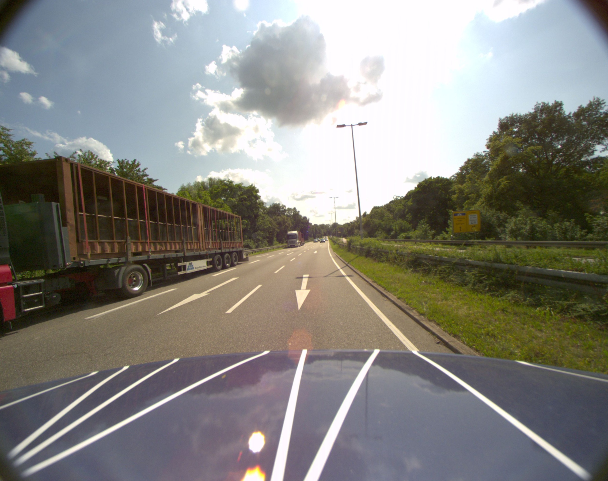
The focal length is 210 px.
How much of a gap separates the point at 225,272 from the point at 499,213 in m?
29.3

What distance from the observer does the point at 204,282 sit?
9696 millimetres

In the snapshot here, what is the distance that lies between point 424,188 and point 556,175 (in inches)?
1255

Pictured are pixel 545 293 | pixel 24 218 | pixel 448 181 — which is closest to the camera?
pixel 545 293

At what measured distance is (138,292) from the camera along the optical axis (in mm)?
7140

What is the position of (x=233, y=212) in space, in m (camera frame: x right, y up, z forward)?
(-12.87, 5.47, 38.39)

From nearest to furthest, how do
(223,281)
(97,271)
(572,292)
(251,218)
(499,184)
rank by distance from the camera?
(572,292) → (97,271) → (223,281) → (499,184) → (251,218)

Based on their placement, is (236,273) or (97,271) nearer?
(97,271)

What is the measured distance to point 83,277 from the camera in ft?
20.5

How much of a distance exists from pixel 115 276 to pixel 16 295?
212 centimetres

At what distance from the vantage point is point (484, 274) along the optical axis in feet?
15.5

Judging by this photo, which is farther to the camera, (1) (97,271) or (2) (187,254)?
(2) (187,254)

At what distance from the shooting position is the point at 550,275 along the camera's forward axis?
3.62 meters

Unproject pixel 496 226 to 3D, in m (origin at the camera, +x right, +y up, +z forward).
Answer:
(18.80, 1.65, 21.01)

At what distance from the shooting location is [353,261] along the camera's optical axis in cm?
1310

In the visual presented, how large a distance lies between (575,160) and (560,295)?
44.7 meters

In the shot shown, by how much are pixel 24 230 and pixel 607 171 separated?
6308cm

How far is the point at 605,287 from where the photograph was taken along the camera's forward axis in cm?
286

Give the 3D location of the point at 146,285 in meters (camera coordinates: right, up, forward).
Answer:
(-5.56, -1.49, 7.47)

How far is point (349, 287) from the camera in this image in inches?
286

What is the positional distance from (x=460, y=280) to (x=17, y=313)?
979 cm

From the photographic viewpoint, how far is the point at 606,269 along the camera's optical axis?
3181 millimetres

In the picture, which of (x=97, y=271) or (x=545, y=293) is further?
(x=97, y=271)
